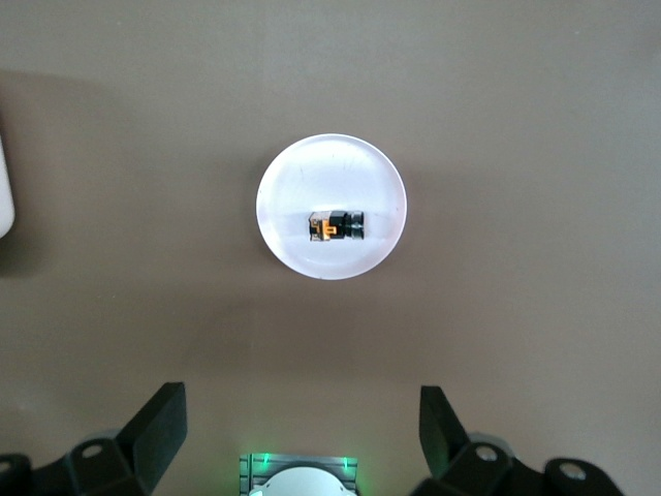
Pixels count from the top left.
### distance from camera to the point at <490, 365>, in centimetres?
60.0 centimetres

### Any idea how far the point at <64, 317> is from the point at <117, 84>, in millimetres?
333 millimetres

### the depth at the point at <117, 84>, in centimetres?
45.6 centimetres

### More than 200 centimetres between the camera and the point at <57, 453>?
nope

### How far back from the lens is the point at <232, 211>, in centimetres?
51.2 centimetres

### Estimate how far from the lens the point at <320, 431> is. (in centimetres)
63.7 centimetres

